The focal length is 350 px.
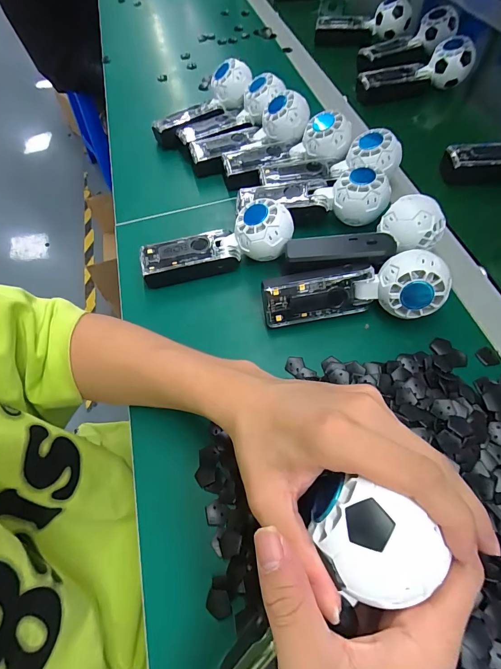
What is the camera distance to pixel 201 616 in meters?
0.241

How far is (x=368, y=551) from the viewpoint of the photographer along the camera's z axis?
148 millimetres

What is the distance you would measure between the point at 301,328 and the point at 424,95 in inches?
19.28

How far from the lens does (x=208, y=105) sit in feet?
1.759

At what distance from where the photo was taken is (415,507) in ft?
0.492

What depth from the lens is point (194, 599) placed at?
24.7 centimetres

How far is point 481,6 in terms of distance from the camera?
3.236 ft

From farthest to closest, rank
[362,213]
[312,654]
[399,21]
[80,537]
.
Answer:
[399,21] → [362,213] → [80,537] → [312,654]

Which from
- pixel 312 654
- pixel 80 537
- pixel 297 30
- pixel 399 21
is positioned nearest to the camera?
pixel 312 654

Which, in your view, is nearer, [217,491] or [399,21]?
[217,491]

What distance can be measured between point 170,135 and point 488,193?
45.1 centimetres

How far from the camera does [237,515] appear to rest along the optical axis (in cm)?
26.9

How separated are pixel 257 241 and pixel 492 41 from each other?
1.223 m

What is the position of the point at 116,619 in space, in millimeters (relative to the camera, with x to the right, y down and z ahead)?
(-135, 288, 340)

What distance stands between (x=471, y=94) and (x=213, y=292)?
1364mm

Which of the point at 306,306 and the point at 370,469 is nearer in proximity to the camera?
the point at 370,469

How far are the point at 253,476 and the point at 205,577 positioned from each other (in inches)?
5.10

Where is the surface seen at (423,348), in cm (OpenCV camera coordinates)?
(16.6, 1.4, 33.9)

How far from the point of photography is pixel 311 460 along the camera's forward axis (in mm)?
166

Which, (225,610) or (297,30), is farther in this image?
(297,30)

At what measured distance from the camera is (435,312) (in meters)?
0.340

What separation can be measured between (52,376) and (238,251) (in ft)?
0.730

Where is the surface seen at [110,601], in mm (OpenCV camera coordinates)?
(-142, 269, 340)
